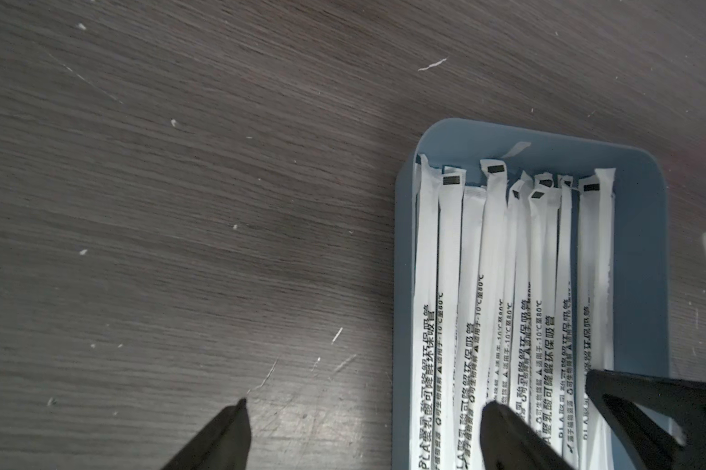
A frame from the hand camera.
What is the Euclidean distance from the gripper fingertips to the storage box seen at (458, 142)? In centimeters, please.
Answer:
15.2 centimeters
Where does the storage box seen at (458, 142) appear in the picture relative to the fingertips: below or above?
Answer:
above
